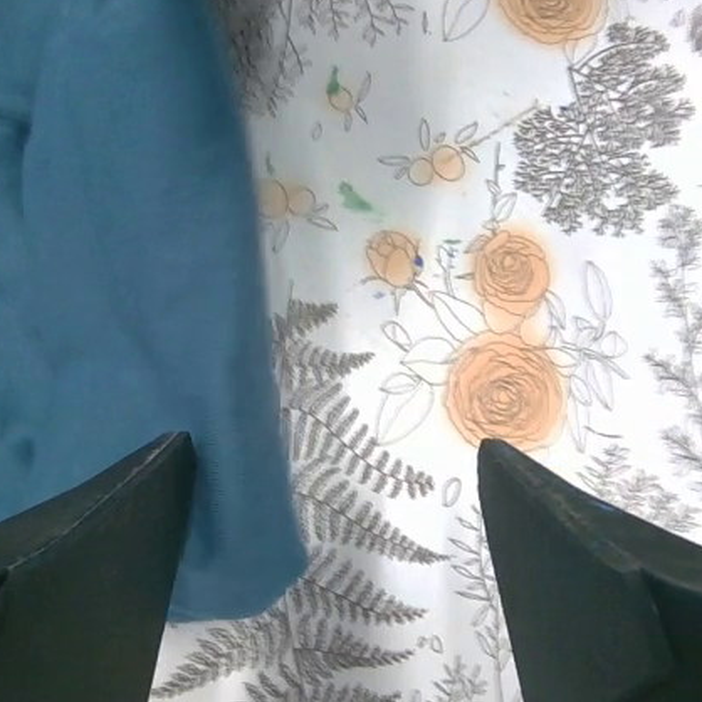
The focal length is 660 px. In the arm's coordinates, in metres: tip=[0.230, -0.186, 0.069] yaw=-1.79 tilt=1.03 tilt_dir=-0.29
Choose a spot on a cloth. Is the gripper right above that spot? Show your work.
Cloth: at (41, 303)
Going straight down, the gripper lands at: (314, 458)
Error right in the picture ≈ -0.082 m
Error up in the picture ≈ 0.044 m
Picture right, in the arm's axes = (cos(yaw), sin(yaw)) = (cos(-1.79), sin(-1.79)) = (-0.217, -0.976)
Picture up, in the arm's axes = (-sin(yaw), cos(yaw)) = (0.976, -0.217)
Move = error right × picture right + error up × picture up = -0.082 × (-0.217, -0.976) + 0.044 × (0.976, -0.217) = (0.061, 0.070) m
Target = tip + move = (0.230, -0.186) + (0.061, 0.070) = (0.291, -0.116) m
Length of the move = √(0.061² + 0.070²) = 0.093 m
Lined up (within 0.02 m)? 0.093 ≥ 0.02, so no
